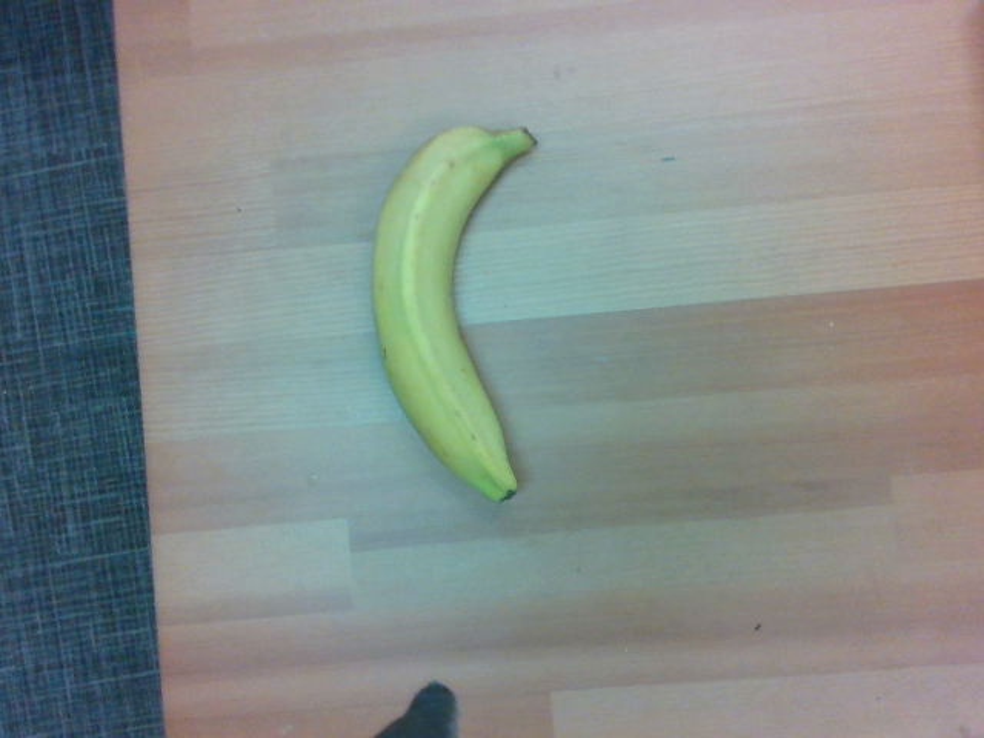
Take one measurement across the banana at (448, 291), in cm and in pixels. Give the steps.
Actual span ≈ 14.6 cm
Endpoints: (439, 458), (458, 127)
Span in the image = √((458 − 439)² + (458 − 127)²) = 332 px
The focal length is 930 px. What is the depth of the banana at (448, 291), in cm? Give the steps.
Depth = focal length × actual span ÷ span in the image = 930 × 14.6 ÷ 332 = 40.9 cm
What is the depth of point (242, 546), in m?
0.423
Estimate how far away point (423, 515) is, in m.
0.419
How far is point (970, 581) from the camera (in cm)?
40.8
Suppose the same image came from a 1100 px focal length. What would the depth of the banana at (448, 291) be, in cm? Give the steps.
Depth = focal length × actual span ÷ span in the image = 1100 × 14.6 ÷ 332 = 48.4 cm
